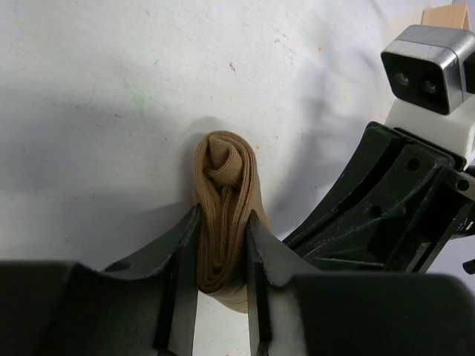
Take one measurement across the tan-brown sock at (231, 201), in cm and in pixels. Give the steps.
Actual size ≈ 9.8 cm
Edge pixels: (228, 132), (236, 310)
Apparent size = sqrt((236 - 228)^2 + (310 - 132)^2) = 178 px
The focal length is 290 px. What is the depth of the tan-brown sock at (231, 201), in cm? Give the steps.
Depth = focal length * actual size / apparent size = 290 * 9.8 / 178 = 16.0 cm
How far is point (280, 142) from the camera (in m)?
0.218
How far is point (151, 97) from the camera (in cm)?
13.6
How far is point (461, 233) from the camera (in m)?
0.204
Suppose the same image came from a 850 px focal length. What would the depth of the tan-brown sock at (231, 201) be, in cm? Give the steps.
Depth = focal length * actual size / apparent size = 850 * 9.8 / 178 = 46.8 cm
